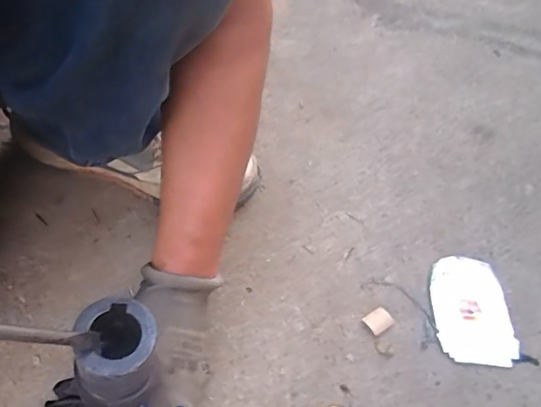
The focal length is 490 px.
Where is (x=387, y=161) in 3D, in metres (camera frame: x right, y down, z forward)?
(0.139, -0.050, 0.613)

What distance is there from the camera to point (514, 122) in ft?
2.215

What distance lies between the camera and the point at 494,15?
0.841 metres

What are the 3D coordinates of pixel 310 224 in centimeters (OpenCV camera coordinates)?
(4.2, 2.4, 54.9)

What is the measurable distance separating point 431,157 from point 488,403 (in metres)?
0.294

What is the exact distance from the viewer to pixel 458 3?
84.7 cm

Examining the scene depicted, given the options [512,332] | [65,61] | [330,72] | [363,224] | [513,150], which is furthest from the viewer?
[330,72]

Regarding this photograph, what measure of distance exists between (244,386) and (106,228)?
22.5 centimetres

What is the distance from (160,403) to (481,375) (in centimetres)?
29.6

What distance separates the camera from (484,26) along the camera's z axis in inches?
31.91

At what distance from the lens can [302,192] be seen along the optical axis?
573 mm

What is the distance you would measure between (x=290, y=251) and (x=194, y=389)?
200 millimetres

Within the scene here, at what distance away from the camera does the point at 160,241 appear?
0.390 meters

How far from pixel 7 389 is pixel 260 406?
0.223 metres

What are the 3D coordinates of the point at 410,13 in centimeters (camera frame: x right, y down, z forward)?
(21.6, -29.6, 81.0)

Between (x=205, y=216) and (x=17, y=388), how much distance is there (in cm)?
23.1

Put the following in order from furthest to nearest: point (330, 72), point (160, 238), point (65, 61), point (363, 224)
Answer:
point (330, 72)
point (363, 224)
point (160, 238)
point (65, 61)

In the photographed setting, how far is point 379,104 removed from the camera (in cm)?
67.7

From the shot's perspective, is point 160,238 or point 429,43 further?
point 429,43

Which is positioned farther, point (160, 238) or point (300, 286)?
point (300, 286)

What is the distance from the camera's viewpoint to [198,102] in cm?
37.8

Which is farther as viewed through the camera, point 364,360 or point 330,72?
point 330,72

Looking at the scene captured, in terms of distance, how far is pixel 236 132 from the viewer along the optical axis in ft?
1.275
